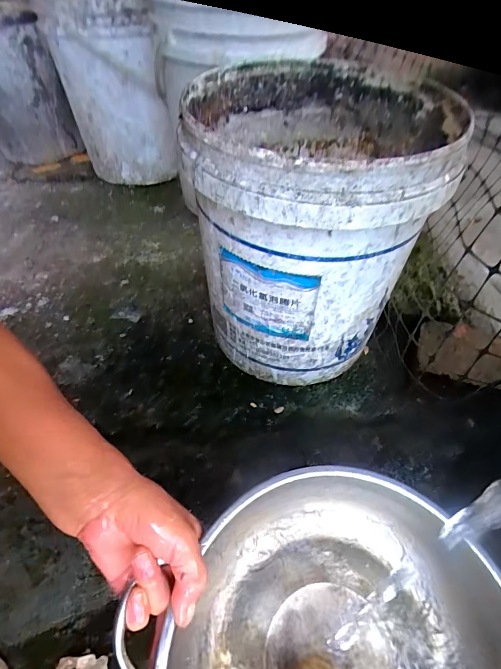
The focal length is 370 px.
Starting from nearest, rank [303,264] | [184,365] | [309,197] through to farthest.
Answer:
1. [309,197]
2. [303,264]
3. [184,365]

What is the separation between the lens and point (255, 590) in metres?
0.331

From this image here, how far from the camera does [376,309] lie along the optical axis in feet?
1.546

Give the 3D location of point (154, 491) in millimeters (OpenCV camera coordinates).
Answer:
(-70, 114, 271)

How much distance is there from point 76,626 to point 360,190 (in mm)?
497

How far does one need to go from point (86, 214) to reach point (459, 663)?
3.165 feet

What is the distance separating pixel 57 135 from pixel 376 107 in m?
0.954

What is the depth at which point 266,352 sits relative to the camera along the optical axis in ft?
1.650

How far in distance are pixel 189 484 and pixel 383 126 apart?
0.509 m

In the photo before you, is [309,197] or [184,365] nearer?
[309,197]

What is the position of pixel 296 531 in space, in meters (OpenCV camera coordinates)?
(0.044, 0.189, 0.358)

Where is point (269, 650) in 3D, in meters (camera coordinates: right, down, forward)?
(0.016, 0.260, 0.308)

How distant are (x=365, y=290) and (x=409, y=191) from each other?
0.122 meters

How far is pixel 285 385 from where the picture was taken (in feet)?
1.821

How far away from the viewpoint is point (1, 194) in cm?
96.1

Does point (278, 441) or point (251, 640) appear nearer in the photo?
point (251, 640)

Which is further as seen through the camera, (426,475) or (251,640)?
(426,475)

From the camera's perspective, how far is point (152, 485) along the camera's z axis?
0.273m

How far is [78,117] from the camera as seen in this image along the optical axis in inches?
36.61

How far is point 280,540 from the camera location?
353 millimetres

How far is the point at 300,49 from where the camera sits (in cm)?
64.7

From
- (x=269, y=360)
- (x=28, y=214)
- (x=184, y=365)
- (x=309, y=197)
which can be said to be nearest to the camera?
(x=309, y=197)

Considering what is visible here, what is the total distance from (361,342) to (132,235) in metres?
0.574
